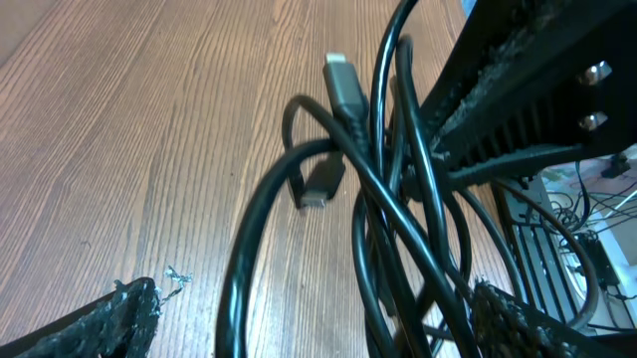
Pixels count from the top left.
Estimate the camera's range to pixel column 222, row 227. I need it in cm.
39.4 centimetres

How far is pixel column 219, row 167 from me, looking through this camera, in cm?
43.7 centimetres

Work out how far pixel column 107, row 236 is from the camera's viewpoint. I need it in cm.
36.9 centimetres

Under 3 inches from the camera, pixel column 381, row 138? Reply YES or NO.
NO

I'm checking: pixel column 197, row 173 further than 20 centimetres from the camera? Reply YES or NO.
YES

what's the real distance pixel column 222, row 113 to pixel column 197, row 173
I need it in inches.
4.2 inches

